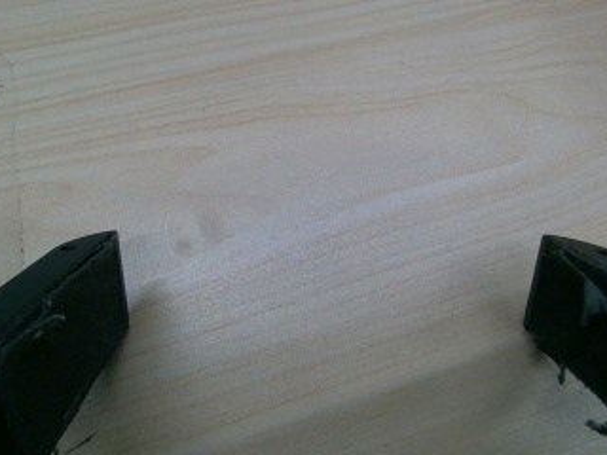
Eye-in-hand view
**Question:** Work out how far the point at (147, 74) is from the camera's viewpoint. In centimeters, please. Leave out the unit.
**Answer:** 15.8

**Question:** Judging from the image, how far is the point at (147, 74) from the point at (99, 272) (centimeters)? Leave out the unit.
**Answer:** 10.6

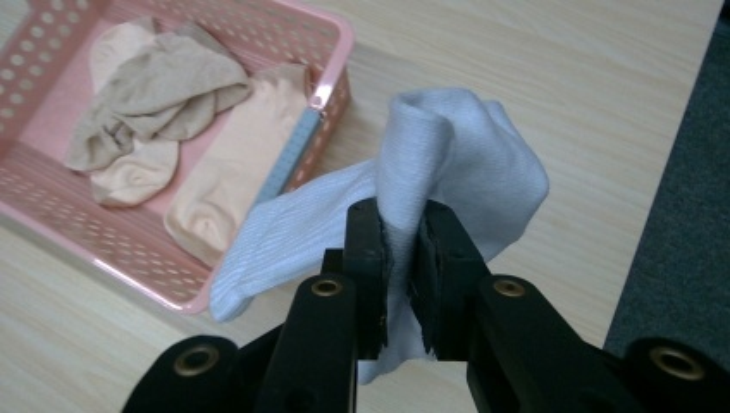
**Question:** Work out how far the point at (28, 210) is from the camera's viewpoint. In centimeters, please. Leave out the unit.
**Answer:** 24.6

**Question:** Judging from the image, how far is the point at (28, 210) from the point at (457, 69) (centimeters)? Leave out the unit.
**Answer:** 33.3

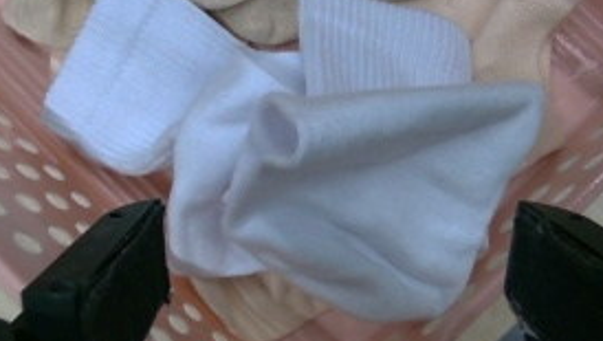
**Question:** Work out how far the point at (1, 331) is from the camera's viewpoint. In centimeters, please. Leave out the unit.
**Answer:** 6.1

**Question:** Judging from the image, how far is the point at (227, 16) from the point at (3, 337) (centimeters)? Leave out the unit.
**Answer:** 15.3

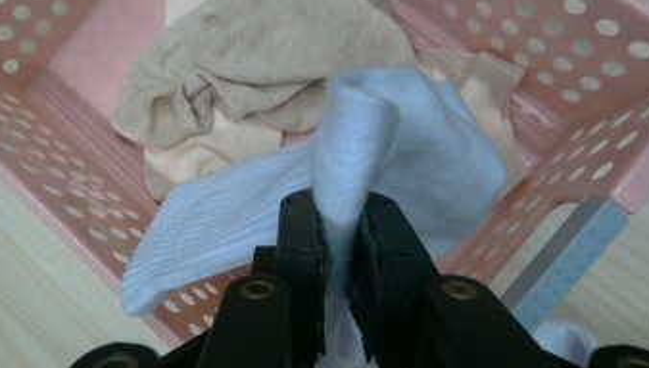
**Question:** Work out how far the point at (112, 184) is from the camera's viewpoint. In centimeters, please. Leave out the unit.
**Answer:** 23.5

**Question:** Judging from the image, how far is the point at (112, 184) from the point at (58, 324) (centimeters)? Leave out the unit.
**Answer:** 9.2

